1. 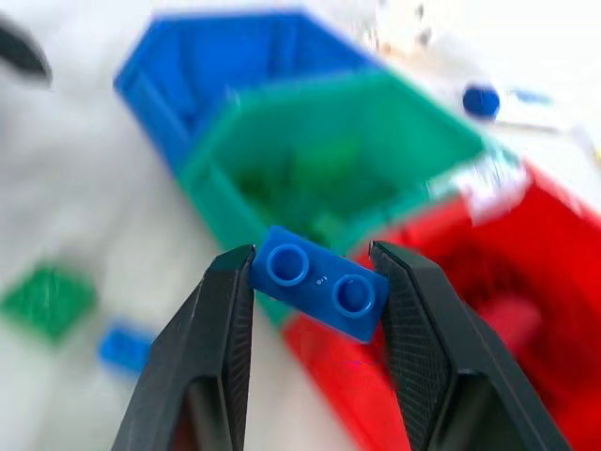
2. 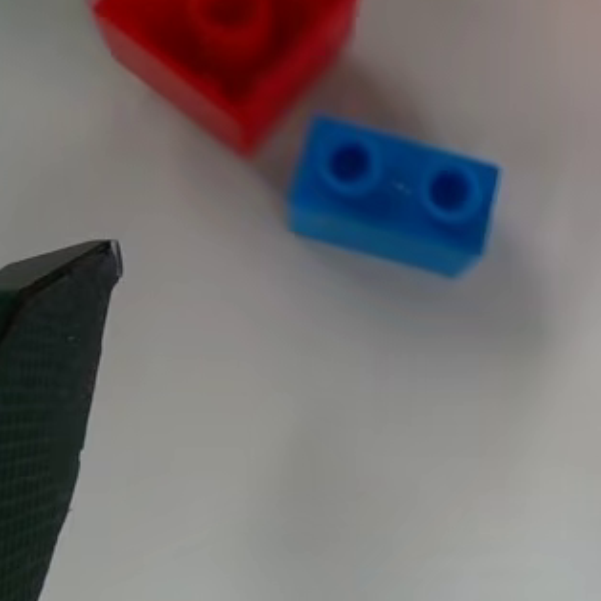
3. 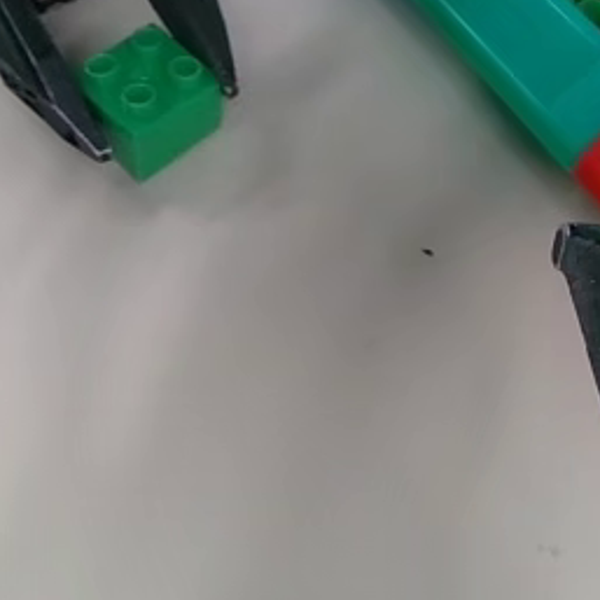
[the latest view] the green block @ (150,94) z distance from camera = 24.7cm
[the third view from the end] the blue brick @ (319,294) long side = 3.3cm
